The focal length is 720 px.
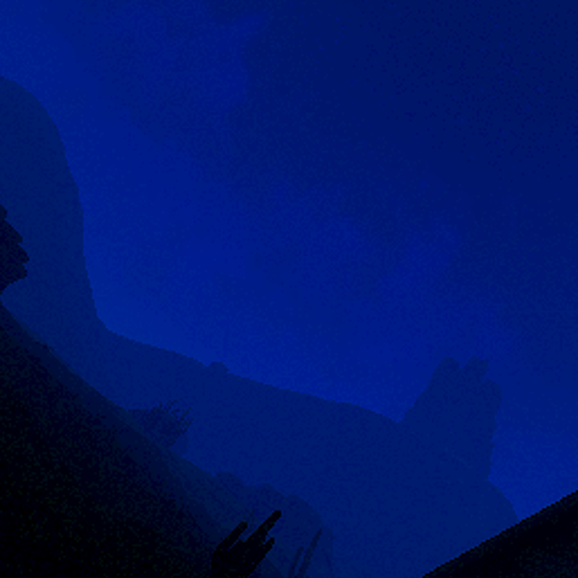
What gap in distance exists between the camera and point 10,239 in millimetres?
44031

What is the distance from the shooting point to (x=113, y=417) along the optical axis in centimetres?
5583

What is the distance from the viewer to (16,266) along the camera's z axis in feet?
148

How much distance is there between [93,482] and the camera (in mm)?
28289

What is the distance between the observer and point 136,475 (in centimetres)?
4128

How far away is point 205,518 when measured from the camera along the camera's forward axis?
175 ft

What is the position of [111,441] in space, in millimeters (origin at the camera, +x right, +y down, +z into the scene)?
(-9364, 8224, 41679)

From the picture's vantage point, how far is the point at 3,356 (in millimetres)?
37529

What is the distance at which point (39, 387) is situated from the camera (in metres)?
38.6

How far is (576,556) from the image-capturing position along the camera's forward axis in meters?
17.1

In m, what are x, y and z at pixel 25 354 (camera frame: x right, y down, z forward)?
(-13.54, 3.30, 40.57)

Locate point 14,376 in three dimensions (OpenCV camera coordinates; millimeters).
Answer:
(-12950, 4109, 37352)
